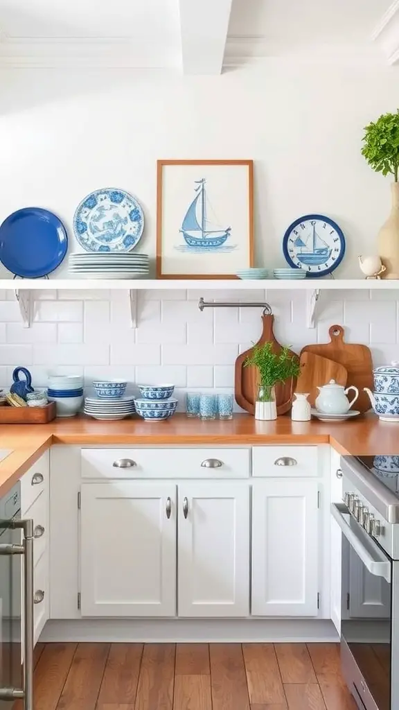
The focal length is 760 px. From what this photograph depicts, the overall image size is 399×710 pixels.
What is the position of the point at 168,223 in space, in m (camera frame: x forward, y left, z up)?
(3.55, 0.14, 0.62)

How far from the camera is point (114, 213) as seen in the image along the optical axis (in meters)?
3.55

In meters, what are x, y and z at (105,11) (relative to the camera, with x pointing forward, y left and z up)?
(3.05, 0.38, 1.38)

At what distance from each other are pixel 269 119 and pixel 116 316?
117 centimetres

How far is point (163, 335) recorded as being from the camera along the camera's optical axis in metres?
3.61

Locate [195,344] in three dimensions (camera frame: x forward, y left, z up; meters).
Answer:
(3.61, 0.02, 0.05)

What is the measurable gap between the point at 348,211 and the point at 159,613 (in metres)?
1.99

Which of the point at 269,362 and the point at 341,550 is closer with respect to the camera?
the point at 341,550

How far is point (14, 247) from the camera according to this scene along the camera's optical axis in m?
3.55

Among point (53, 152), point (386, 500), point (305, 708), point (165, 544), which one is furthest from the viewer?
point (53, 152)

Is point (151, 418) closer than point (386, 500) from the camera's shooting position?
No

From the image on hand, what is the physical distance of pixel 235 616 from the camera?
9.91 feet

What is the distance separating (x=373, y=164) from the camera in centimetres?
348

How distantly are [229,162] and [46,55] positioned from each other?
38.3 inches

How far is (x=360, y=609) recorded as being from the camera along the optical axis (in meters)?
2.29

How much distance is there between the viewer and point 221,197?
3.55 m

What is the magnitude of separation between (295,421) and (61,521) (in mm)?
1102

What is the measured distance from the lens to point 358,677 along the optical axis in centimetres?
237

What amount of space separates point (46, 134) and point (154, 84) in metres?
0.55

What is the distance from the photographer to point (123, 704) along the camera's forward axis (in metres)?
2.57

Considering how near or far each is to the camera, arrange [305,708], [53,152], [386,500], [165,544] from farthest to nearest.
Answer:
[53,152]
[165,544]
[305,708]
[386,500]

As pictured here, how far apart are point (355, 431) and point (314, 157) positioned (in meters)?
1.32

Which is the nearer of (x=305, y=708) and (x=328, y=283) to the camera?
(x=305, y=708)
